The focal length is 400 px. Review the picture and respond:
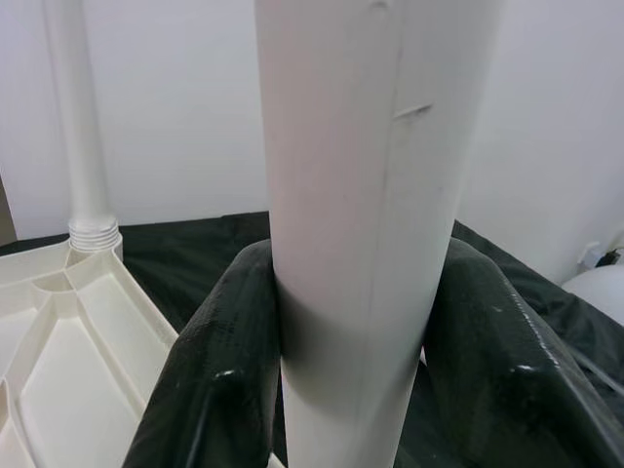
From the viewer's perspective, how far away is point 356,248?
6.1 cm

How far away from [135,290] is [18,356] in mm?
107

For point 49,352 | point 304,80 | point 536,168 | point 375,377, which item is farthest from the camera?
point 536,168

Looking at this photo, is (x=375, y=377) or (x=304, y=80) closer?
(x=304, y=80)

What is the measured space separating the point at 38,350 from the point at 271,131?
14.40 inches

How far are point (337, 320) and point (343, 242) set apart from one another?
1.5cm

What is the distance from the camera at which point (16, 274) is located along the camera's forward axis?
1.131 feet

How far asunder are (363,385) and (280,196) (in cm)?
4.0

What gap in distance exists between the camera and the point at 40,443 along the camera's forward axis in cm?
26.7

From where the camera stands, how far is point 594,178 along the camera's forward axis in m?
0.856

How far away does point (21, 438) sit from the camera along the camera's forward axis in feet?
0.878

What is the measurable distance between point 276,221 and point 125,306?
37.0 cm

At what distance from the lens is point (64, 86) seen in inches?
14.74

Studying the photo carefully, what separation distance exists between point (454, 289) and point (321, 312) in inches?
0.93

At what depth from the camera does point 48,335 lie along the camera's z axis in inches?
13.71

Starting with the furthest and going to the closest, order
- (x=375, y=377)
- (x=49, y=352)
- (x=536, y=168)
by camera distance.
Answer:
(x=536, y=168)
(x=49, y=352)
(x=375, y=377)

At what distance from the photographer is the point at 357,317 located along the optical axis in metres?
0.067

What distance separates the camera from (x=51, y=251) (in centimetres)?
37.9

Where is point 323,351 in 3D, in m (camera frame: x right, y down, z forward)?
(0.002, 0.022, 0.074)

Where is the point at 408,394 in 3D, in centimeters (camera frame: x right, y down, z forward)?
(2.1, 3.5, 8.7)

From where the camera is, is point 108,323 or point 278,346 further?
point 108,323

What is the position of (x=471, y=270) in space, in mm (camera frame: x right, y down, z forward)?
(28, 7, 71)
